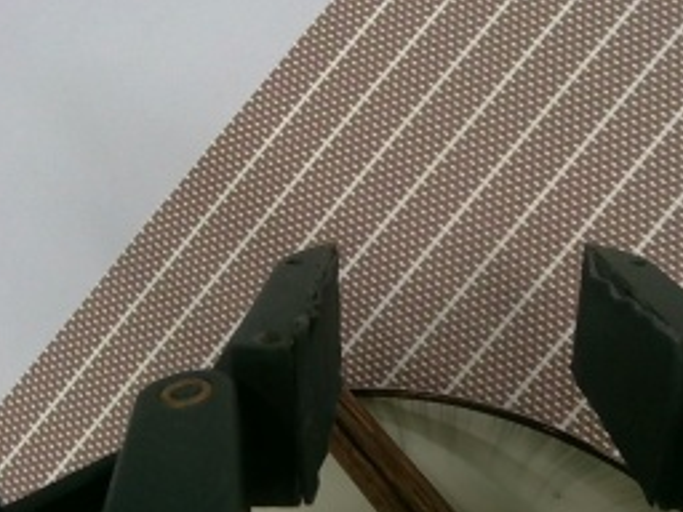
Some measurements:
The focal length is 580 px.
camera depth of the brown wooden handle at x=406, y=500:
107mm
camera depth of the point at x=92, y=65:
172mm
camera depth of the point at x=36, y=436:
164mm
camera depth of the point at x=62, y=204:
170mm
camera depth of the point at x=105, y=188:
167mm
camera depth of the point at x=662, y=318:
71mm
